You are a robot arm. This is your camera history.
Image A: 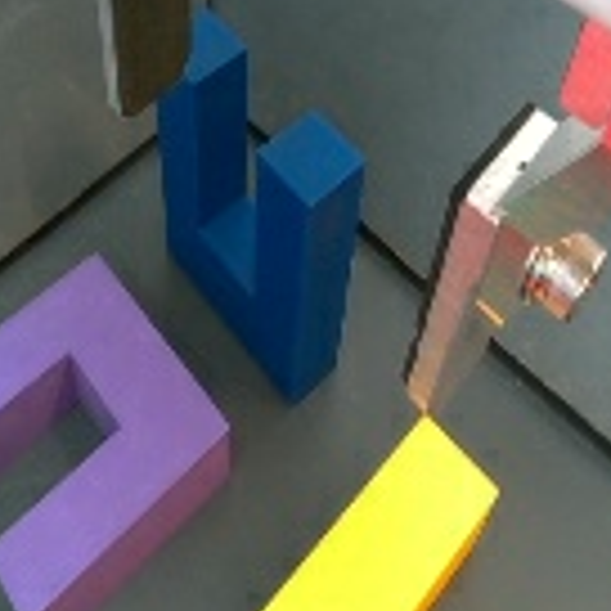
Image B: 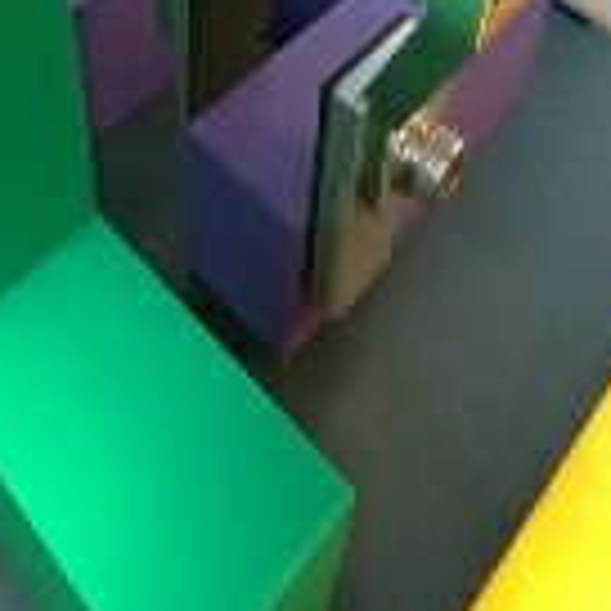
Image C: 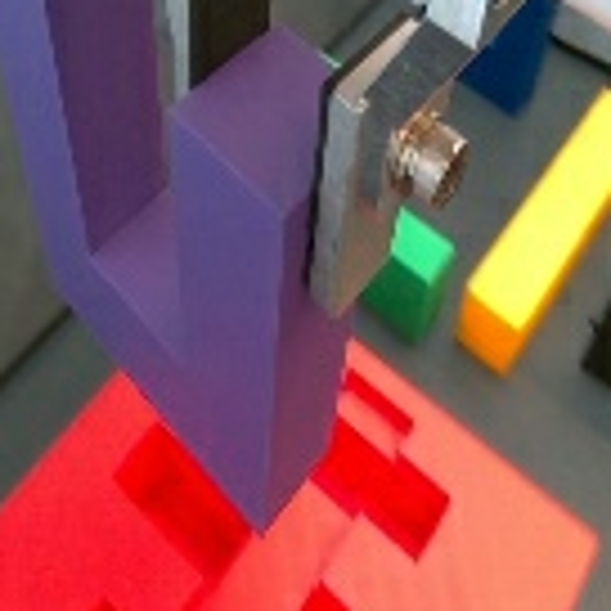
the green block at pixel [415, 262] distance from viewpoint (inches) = 17.3
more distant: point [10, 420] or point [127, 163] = point [10, 420]
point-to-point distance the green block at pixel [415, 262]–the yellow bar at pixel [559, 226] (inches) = 4.1
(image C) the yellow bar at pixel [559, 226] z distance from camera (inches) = 18.6
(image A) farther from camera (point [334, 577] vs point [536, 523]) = point [536, 523]
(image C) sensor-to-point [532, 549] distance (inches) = 13.4
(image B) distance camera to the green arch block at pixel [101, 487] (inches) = 3.2
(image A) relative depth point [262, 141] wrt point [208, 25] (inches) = 5.7
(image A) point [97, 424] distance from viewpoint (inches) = 12.6
